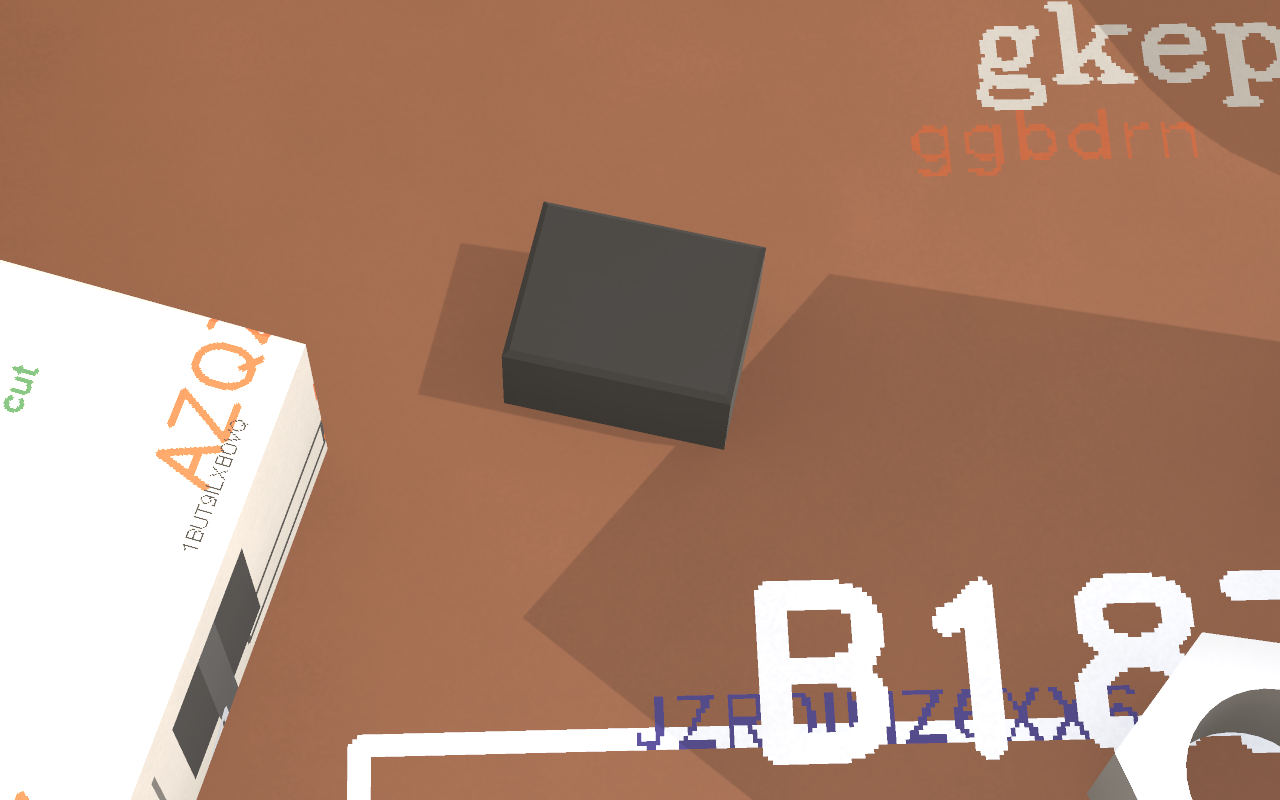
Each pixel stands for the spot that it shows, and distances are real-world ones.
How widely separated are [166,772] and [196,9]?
138mm

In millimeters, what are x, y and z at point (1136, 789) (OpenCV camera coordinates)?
(67, 53, 342)

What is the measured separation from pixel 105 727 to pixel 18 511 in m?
0.033

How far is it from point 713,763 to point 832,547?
0.038 meters

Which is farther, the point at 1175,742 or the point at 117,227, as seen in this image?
the point at 117,227

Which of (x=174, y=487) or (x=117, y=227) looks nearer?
(x=174, y=487)

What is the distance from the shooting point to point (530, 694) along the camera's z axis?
0.367 meters

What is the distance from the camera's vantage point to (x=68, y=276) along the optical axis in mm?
393

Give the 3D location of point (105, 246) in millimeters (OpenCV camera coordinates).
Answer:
(-84, -24, 395)

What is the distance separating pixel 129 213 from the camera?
398 mm

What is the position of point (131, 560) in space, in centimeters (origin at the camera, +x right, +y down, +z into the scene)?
(-6.7, 2.1, 33.3)

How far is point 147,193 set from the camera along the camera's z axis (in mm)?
399

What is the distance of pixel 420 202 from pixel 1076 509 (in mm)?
113

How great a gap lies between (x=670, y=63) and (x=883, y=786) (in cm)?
12.5

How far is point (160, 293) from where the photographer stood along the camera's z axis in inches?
15.43

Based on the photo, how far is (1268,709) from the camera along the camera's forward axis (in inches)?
14.04

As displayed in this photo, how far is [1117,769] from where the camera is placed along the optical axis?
1.134 ft

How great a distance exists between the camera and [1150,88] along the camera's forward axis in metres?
0.413

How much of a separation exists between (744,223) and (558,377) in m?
0.047

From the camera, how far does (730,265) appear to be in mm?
376
